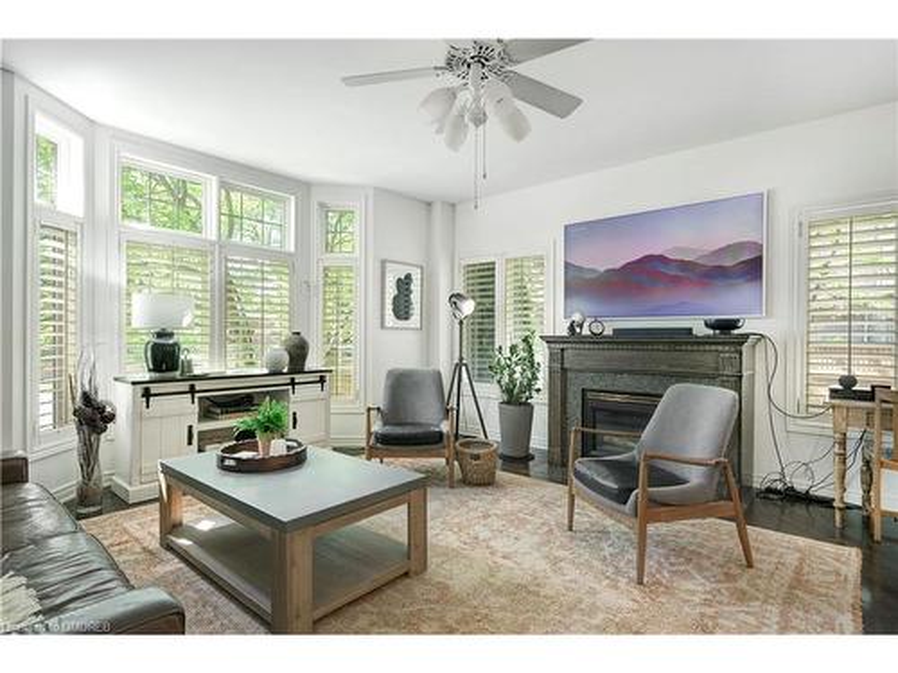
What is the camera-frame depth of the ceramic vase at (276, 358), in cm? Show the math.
Edges: (276, 346), (276, 373)
Real size parallel to the image plane ≈ 25.1 cm
Apparent size = 373 - 346 = 27 px
Focal length ≈ 470 px
Distance = focal length × real size / apparent size = 470 × 25.1 / 27 = 436.9 cm
